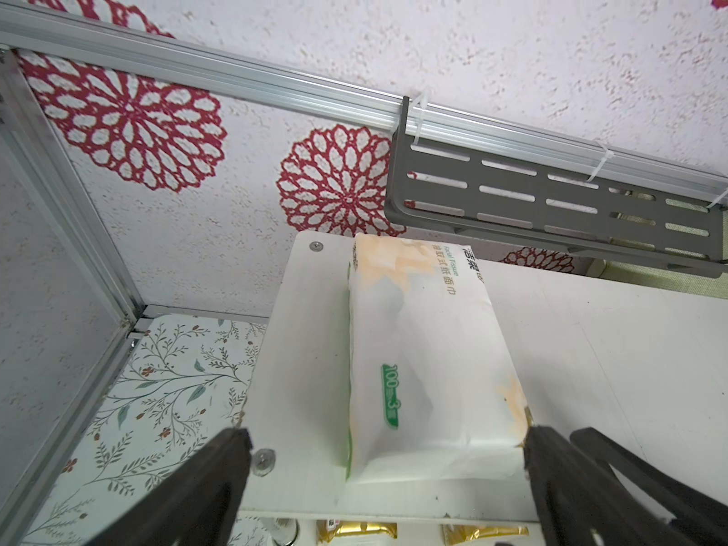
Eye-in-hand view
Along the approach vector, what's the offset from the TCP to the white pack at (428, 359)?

I'd say 0.054 m.

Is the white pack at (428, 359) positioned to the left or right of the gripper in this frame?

The white pack at (428, 359)? right.

